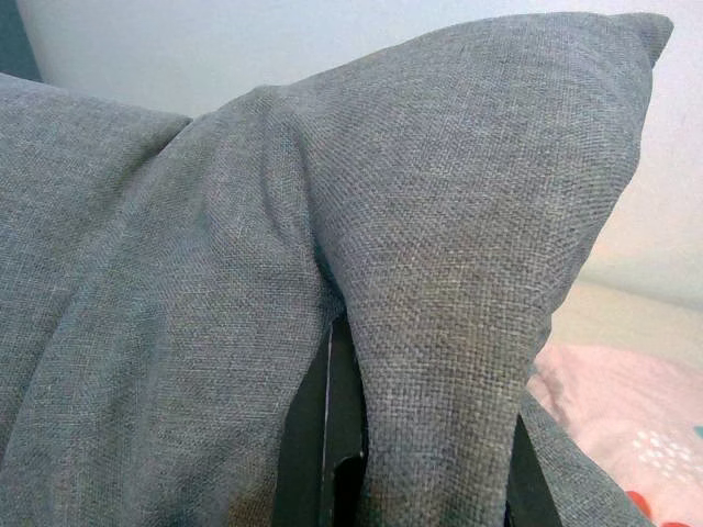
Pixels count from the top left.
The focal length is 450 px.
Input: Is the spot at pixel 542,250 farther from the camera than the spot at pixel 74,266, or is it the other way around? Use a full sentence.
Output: Of the spot at pixel 542,250 and the spot at pixel 74,266, the more remote from the camera is the spot at pixel 74,266.
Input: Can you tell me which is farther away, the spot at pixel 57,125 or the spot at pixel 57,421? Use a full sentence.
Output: Of the two, the spot at pixel 57,125 and the spot at pixel 57,421, the farther is the spot at pixel 57,125.
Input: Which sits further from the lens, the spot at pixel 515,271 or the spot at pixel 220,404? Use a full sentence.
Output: As for the spot at pixel 220,404 and the spot at pixel 515,271, the farther away is the spot at pixel 220,404.
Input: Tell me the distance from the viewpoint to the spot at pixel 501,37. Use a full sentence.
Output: The camera sees the spot at pixel 501,37 at a depth of 0.113 m.
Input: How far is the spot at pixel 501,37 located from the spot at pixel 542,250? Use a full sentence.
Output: Measured in 3D, the distance from the spot at pixel 501,37 to the spot at pixel 542,250 is 0.066 m.
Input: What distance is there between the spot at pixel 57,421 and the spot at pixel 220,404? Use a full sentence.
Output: The Euclidean distance from the spot at pixel 57,421 to the spot at pixel 220,404 measures 0.041 m.
